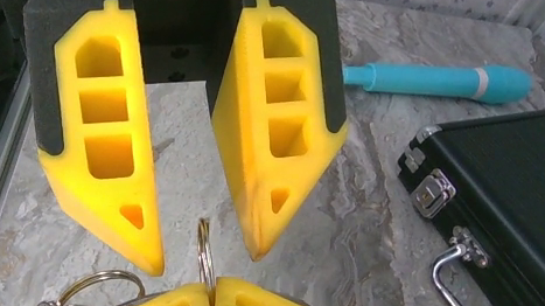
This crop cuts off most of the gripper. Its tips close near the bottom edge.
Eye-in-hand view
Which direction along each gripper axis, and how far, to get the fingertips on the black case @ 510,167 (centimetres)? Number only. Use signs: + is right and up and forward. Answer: (+25.0, -11.3, +25.4)
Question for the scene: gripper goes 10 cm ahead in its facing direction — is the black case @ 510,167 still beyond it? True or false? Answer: true
